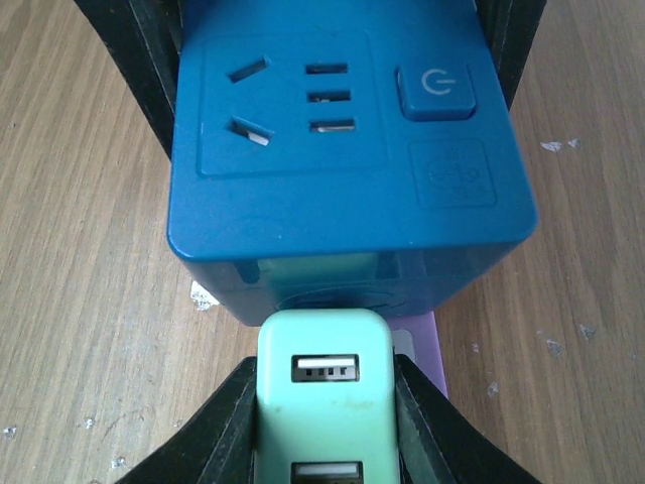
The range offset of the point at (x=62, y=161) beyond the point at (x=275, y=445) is 126 mm.
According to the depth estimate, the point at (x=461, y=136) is 66 mm from the camera.
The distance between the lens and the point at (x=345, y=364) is 75 mm.
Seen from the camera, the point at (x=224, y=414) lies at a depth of 63 mm.
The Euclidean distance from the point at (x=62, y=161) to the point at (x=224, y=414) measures 171 mm.
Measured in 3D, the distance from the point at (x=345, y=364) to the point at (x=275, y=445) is 23 mm.
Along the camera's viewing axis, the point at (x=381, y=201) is 62 mm out.
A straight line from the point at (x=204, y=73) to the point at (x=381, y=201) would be 40 mm long.
